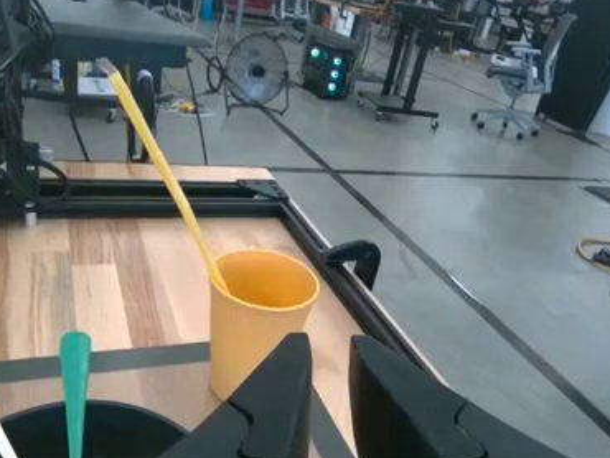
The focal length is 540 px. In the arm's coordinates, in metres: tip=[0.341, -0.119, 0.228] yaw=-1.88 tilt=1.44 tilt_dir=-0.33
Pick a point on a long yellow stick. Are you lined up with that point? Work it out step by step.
Long yellow stick: pixel (162, 163)
Spot straight below the gripper: below the picture
Offset right in the picture ≈ -0.075 m
Offset up in the picture ≈ 0.219 m
Picture right, in the arm's axes = (cos(yaw), sin(yaw)) = (cos(-1.88), sin(-1.88)) = (-0.304, -0.953)
Picture up, in the arm's axes = (-sin(yaw), cos(yaw)) = (0.953, -0.304)
Move = offset right × picture right + offset up × picture up = -0.075 × (-0.304, -0.953) + 0.219 × (0.953, -0.304) = (0.232, 0.005) m
Goal = tip + move = (0.341, -0.119) + (0.232, 0.005) = (0.573, -0.114) m
Distance to move = √(0.232² + 0.005²) = 0.232 m
Lined up (within 0.02 m)? 0.232 ≥ 0.02, so no
